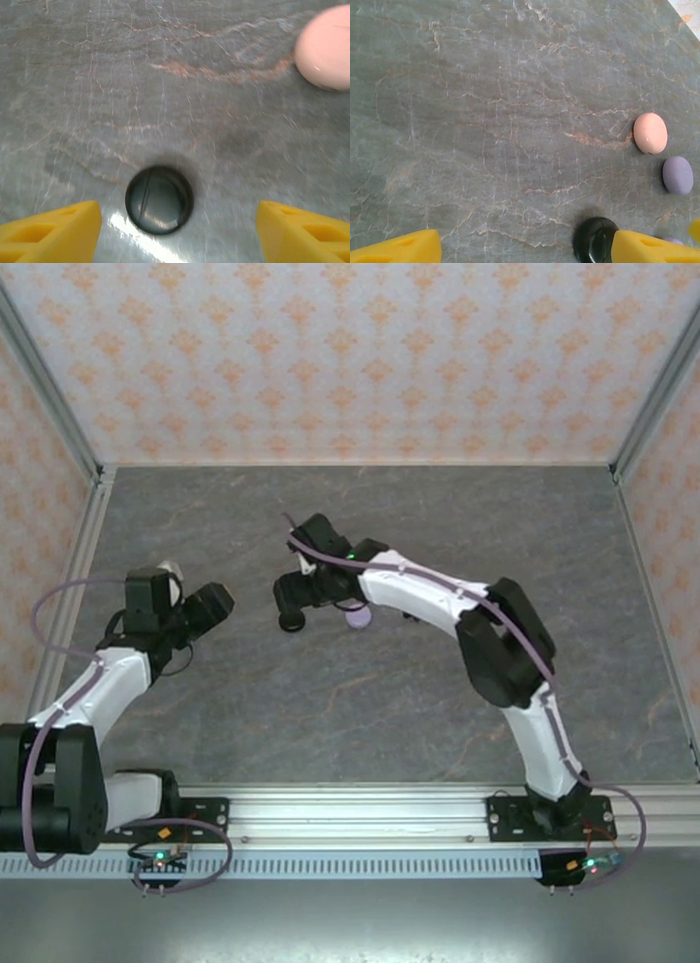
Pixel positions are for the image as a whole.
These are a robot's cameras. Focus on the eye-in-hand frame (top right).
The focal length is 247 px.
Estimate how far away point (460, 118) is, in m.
0.176
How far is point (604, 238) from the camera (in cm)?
21.1
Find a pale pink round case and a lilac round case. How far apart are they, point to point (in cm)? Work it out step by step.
Pale pink round case: at (650, 133), depth ≈ 27.6 cm
Lilac round case: at (677, 174), depth ≈ 29.7 cm
Offset in the image plane ≈ 6.7 cm
Depth offset = 29.7 - 27.6 = 2.1 cm
Straight-line distance = √(offset in the image plane² + depth offset²) = √(6.7² + 2.1²) = 7.0 cm
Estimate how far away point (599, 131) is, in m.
0.257
